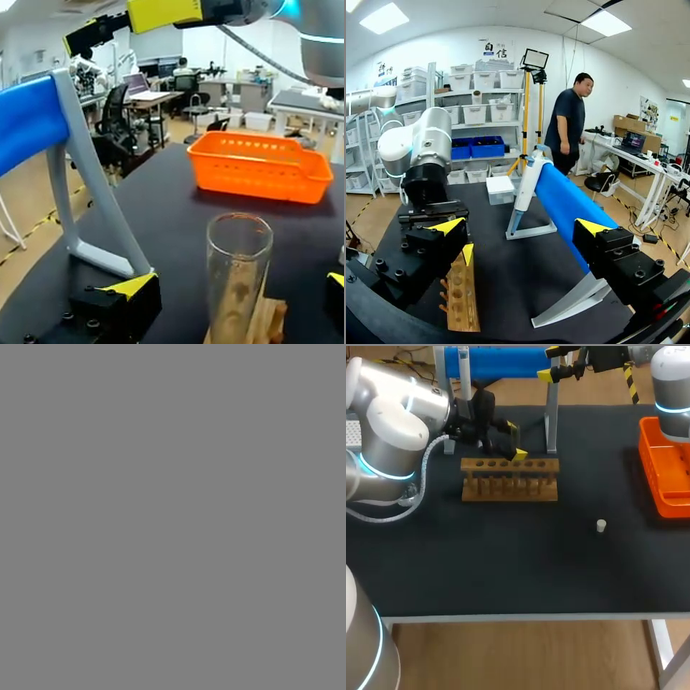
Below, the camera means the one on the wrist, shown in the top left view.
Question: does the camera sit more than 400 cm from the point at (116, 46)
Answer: No

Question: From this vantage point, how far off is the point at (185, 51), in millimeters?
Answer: 5035 mm

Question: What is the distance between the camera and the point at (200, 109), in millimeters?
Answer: 2582 mm

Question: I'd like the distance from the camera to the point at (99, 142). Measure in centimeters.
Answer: 152.1 cm

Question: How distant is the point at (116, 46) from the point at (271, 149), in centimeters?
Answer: 288.1 cm

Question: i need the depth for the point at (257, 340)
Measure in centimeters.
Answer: 17.5 cm

